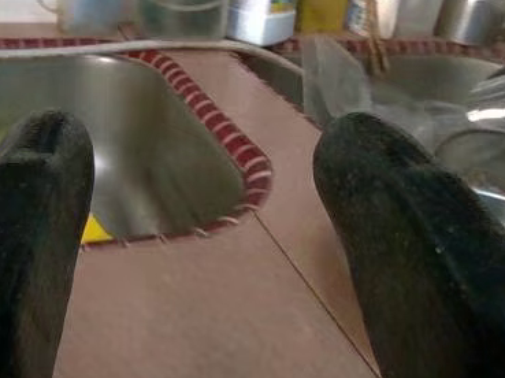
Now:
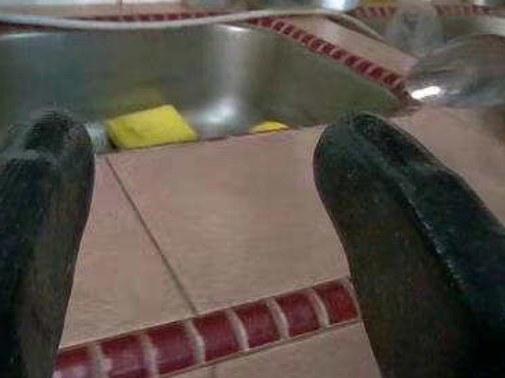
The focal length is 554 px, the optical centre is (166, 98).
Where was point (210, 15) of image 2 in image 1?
[81, 44]
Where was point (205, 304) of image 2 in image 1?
out of view
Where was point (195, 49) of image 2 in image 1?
[59, 85]
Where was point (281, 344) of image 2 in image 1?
out of view
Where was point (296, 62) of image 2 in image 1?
[168, 111]
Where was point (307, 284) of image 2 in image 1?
out of view
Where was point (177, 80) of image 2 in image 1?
hidden
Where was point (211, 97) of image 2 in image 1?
hidden
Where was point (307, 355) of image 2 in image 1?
out of view
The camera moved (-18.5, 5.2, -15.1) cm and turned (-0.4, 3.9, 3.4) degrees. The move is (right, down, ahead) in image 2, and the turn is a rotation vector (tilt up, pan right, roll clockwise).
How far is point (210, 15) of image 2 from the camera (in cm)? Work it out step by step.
Same point in image 1: (81, 44)
Lens distortion: small
Without the rotation = (81, 44) rotated by (0.4, -3.9, -3.4) degrees = (39, 46)
Shift in x = 39 - 210 = -171 px
Pixels from centre = 39 - 166 = -127 px
Depth = (focal length · move right - pixels from centre · move ahead) / shift = (554 · (-18.5) - (-127) · (-15.1)) / (-171) = (-10249 - 1917.7) / (-171) = -12166.7 / (-171) = 71.2 cm
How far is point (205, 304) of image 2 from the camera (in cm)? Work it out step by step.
Same point in image 1: out of view, so can't triangulate
Estimated depth ≈ 23.1 cm
